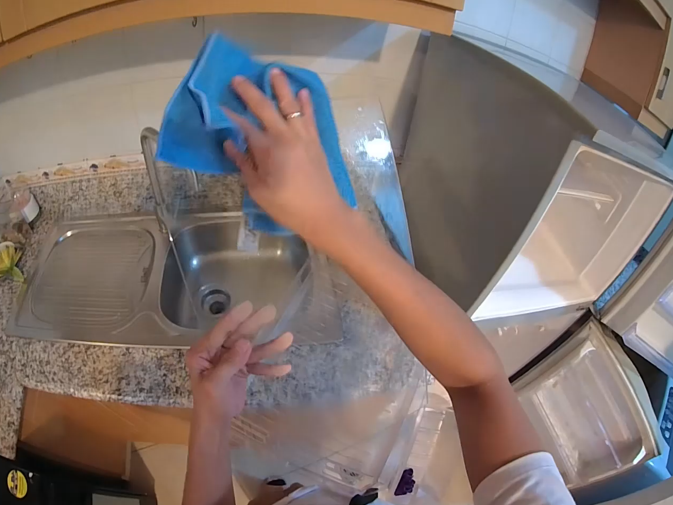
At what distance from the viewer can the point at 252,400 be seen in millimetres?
546

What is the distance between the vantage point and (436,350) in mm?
273

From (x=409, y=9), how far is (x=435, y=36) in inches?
11.08

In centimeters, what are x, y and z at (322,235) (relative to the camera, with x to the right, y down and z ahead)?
(-1.2, -1.4, 26.9)

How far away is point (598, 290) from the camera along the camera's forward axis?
712 millimetres

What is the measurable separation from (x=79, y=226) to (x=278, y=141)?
0.870 meters

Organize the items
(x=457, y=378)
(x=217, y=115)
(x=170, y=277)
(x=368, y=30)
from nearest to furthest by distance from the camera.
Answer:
(x=217, y=115) < (x=457, y=378) < (x=368, y=30) < (x=170, y=277)

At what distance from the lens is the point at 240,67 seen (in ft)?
0.933

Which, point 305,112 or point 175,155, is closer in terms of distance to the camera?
point 175,155

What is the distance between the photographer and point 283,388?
57.2 cm

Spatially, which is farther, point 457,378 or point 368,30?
point 368,30

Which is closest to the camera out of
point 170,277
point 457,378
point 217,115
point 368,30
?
point 217,115

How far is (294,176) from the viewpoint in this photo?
0.849 ft

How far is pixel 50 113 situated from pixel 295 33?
69.4 cm

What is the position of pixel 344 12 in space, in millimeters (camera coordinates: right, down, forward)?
(25, -369, 404)

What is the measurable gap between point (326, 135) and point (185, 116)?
13.7cm

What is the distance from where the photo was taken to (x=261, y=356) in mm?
332

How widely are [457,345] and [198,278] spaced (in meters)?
0.763

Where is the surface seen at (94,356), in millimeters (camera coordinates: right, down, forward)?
(-500, 227, 520)

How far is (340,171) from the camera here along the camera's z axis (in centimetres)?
31.8

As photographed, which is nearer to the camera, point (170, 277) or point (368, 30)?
point (368, 30)

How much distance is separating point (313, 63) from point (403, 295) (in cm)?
68.0

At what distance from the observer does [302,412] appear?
0.547 m
